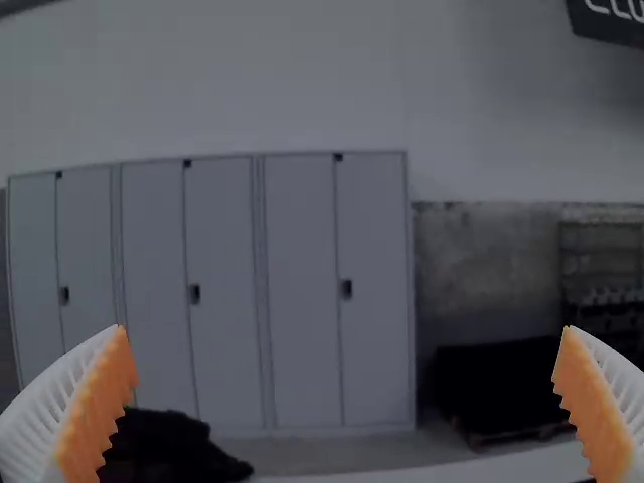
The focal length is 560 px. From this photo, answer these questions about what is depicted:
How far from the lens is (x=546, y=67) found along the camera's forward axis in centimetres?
422.9

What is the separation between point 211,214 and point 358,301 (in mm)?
1120

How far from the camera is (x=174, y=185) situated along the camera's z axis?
11.602 feet

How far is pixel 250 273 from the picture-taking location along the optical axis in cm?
356.7

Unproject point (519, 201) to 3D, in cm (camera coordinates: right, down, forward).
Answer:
(134.9, -39.8, 426.0)

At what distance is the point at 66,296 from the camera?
3471mm

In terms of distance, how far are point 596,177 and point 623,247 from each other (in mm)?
656

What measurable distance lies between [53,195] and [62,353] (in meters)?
1.151

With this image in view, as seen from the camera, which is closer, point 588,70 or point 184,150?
point 184,150

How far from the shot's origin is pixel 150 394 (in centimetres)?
351.8

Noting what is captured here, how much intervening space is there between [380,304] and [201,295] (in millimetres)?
1183

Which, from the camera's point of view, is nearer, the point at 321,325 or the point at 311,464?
the point at 311,464

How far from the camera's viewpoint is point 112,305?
11.471 feet

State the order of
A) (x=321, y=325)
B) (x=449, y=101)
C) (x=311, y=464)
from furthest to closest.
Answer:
1. (x=449, y=101)
2. (x=321, y=325)
3. (x=311, y=464)

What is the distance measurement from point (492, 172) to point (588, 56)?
4.998ft

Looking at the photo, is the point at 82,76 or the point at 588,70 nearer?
the point at 82,76

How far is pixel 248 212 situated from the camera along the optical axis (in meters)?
3.569

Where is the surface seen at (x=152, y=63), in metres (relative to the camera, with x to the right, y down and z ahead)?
(-1.486, -1.402, 3.688)

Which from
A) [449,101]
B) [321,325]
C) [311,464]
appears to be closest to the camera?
[311,464]

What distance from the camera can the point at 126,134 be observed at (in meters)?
3.671

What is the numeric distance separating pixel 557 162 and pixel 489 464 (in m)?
3.591

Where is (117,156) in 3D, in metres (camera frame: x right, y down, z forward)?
(-1.704, -0.691, 3.664)

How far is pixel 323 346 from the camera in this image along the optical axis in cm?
360.0
